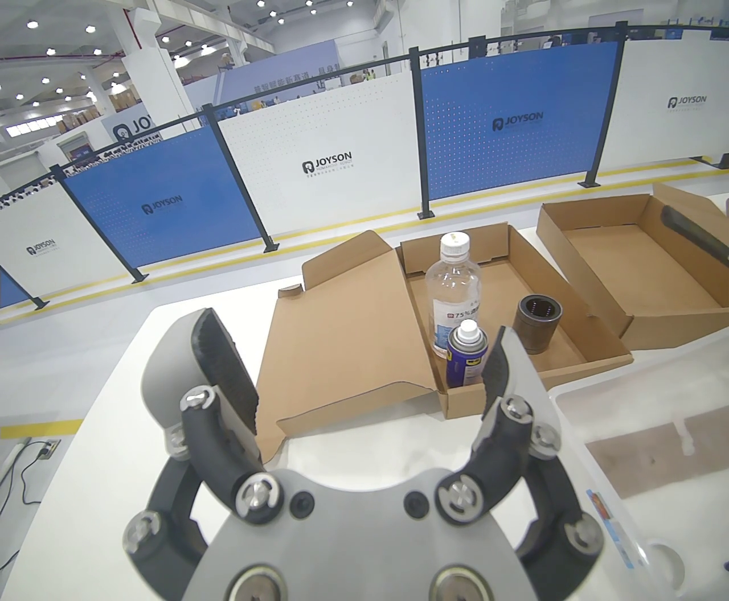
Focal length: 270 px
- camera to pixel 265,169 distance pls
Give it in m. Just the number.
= 2.15
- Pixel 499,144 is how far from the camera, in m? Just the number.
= 2.08
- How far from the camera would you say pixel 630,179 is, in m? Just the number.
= 2.14
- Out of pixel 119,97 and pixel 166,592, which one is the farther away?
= pixel 119,97
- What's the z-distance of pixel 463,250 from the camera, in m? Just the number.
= 0.29
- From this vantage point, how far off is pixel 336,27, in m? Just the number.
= 2.03
